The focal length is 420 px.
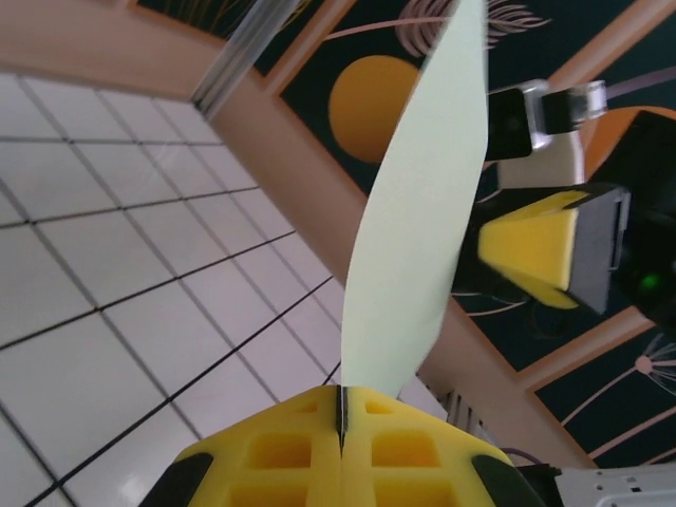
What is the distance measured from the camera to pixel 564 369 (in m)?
0.702

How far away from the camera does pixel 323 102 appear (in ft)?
2.465

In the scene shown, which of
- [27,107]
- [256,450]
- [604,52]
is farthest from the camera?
[604,52]

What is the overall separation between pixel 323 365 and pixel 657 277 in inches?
14.63

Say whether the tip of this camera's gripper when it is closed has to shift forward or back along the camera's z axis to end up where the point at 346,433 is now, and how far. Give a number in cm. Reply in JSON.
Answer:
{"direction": "back", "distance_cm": 2.4}

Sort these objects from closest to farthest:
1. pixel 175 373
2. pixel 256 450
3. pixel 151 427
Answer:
pixel 256 450 → pixel 151 427 → pixel 175 373

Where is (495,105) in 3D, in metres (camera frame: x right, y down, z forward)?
(0.096, -0.091, 0.250)

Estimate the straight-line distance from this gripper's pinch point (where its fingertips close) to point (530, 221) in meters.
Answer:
0.126

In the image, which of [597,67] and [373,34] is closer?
[597,67]

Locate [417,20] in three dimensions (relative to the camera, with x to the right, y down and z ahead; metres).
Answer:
(0.133, -0.383, 0.674)

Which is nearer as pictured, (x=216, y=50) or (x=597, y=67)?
(x=597, y=67)

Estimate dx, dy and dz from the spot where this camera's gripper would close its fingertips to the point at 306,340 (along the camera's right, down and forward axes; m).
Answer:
(-0.040, 0.077, 0.455)

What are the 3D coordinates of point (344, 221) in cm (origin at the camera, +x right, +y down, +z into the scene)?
(1.6, -6.4, 77.5)

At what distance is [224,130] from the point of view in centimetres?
82.5

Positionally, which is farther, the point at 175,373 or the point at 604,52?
the point at 604,52

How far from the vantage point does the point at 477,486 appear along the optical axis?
0.182 ft

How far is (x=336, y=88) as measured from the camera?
0.738 meters

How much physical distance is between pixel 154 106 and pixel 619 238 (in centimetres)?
65.0

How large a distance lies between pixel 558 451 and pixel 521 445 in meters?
0.060

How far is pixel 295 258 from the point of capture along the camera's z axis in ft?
2.170

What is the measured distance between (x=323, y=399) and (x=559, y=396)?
770 mm

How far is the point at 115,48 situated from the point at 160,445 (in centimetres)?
54.1

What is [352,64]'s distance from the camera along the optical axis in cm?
72.2

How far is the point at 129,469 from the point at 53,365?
9.5 centimetres

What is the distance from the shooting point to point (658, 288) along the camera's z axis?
0.277 m

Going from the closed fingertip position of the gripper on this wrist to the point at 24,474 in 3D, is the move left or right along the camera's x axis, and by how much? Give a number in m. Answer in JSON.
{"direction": "left", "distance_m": 0.194}

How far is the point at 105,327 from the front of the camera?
0.355 meters
